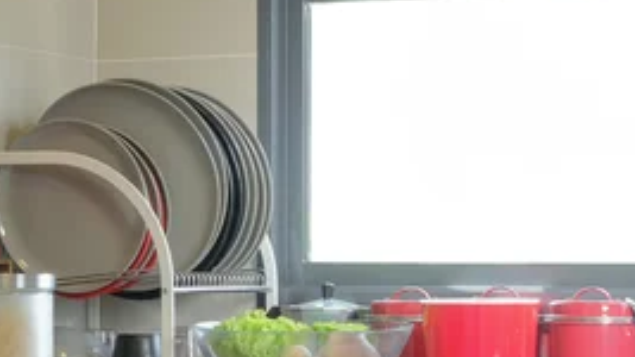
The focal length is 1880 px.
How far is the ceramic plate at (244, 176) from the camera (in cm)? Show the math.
Endpoints: (214, 96), (231, 268)
True size ≈ 23.2 cm
Apparent size = √((231 − 214)² + (268 − 96)²) = 173 px
Depth = focal length × true size / apparent size = 1880 × 23.2 / 173 = 252.1 cm
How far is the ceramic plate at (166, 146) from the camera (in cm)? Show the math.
Endpoints: (60, 96), (206, 257)
True size ≈ 28.9 cm
Apparent size = √((206 − 60)² + (257 − 96)²) = 217 px
Depth = focal length × true size / apparent size = 1880 × 28.9 / 217 = 250.4 cm
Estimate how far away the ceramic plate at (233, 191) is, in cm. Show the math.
Endpoints: (197, 91), (218, 266)
True size ≈ 23.7 cm
Apparent size = √((218 − 197)² + (266 − 91)²) = 176 px
Depth = focal length × true size / apparent size = 1880 × 23.7 / 176 = 253.2 cm
